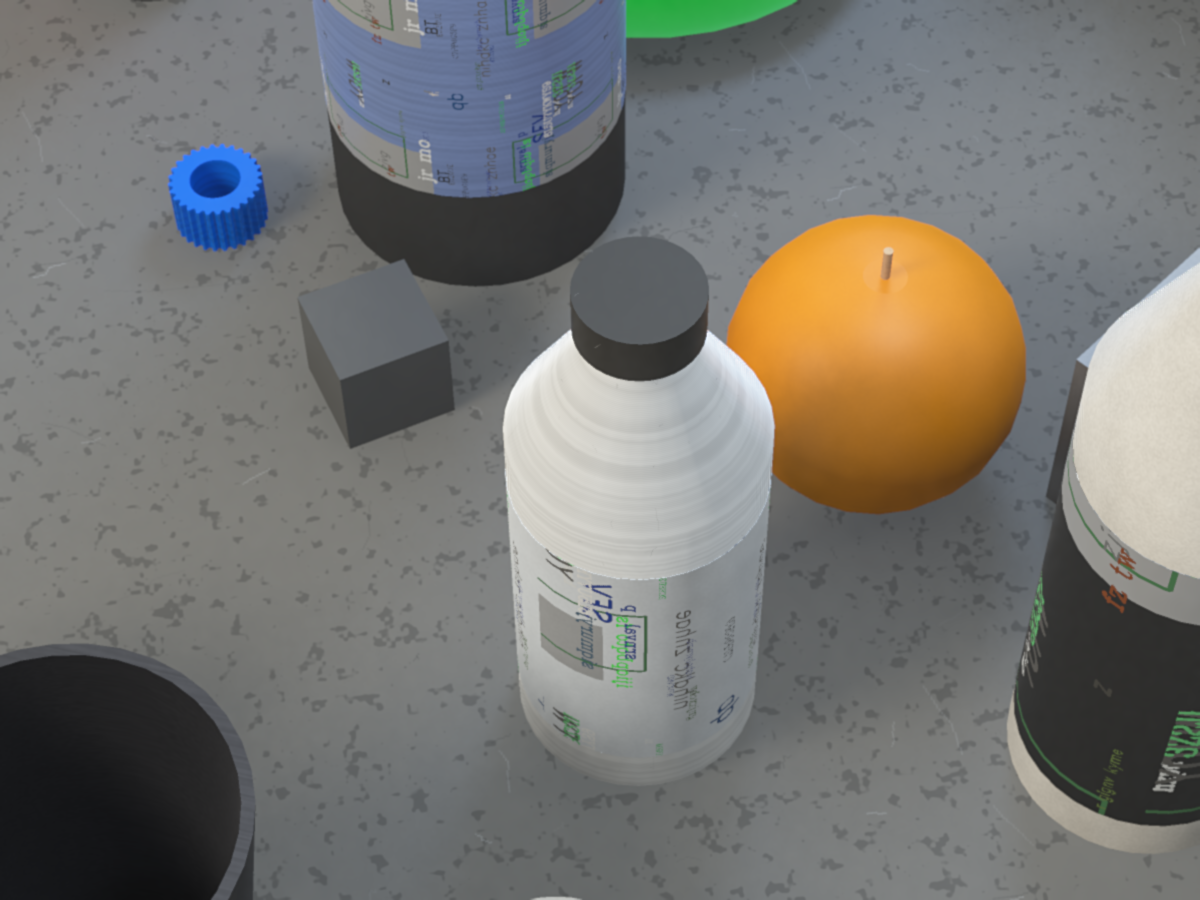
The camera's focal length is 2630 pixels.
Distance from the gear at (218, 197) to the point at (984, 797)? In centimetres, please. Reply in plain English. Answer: Going straight from the point at (984, 797) to the gear at (218, 197) covers 29.8 cm.
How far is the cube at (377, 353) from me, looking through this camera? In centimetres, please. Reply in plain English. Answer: The cube at (377, 353) lies at roughly 72.5 cm from the camera.
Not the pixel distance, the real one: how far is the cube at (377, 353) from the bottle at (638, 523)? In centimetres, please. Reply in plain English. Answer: A string stretched from the cube at (377, 353) to the bottle at (638, 523) would measure 16.0 cm.
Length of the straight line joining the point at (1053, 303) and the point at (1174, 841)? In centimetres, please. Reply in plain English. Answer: The estimated distance from the point at (1174, 841) to the point at (1053, 303) is 18.0 cm.
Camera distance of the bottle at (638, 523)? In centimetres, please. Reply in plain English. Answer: Looking through the camera, the bottle at (638, 523) is about 58.7 cm away.
